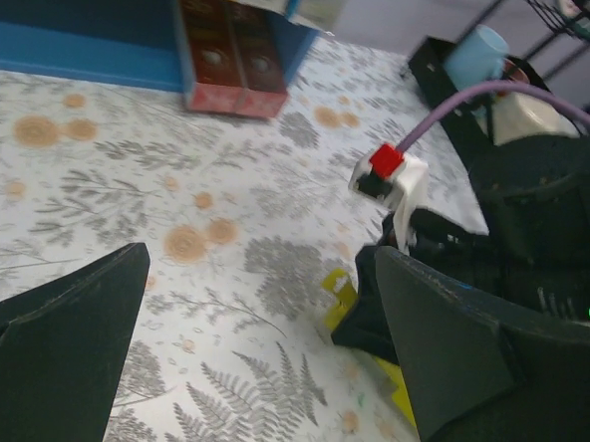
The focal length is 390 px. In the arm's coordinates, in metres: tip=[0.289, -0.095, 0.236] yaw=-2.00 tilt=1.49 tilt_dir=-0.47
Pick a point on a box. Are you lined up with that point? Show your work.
Box: at (213, 86)
Going straight down, the gripper lands at: (162, 368)
Offset right in the picture ≈ 0.004 m
Offset up in the picture ≈ 0.278 m
Picture right, in the arm's axes = (cos(yaw), sin(yaw)) = (cos(-2.00), sin(-2.00)) = (-0.416, -0.909)
Picture up, in the arm's axes = (-sin(yaw), cos(yaw)) = (0.909, -0.416)
Move = offset right × picture right + offset up × picture up = 0.004 × (-0.416, -0.909) + 0.278 × (0.909, -0.416) = (0.251, -0.119) m
New position = tip + move = (0.289, -0.095) + (0.251, -0.119) = (0.540, -0.214) m
Length of the move = √(0.251² + (-0.119)²) = 0.278 m
Lined up (within 0.02 m)? 0.278 ≥ 0.02, so no
